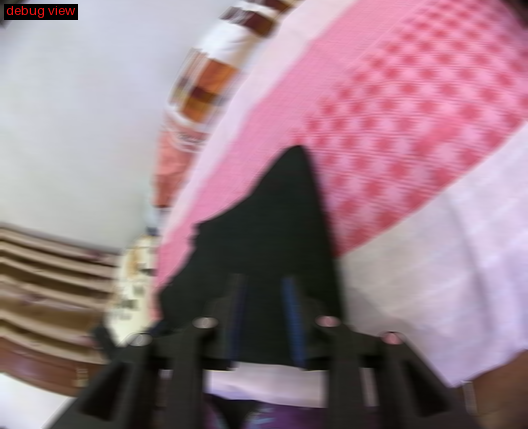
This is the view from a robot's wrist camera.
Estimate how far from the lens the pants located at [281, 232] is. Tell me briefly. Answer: Somewhere near 217 mm.
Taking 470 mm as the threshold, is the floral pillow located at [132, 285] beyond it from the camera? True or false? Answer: True.
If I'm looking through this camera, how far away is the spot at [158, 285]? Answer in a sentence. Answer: It's about 721 mm away.
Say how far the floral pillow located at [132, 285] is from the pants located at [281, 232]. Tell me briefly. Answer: About 882 mm.
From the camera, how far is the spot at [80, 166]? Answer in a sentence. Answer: It's about 647 mm away.
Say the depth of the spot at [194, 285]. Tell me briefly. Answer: Around 357 mm.
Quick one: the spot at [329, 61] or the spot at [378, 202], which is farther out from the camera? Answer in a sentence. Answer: The spot at [329, 61] is farther.
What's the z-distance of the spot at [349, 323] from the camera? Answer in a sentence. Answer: It's roughly 144 mm from the lens.
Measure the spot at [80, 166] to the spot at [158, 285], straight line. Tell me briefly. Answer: Roughly 599 mm.
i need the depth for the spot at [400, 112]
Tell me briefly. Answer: 137 mm from the camera.
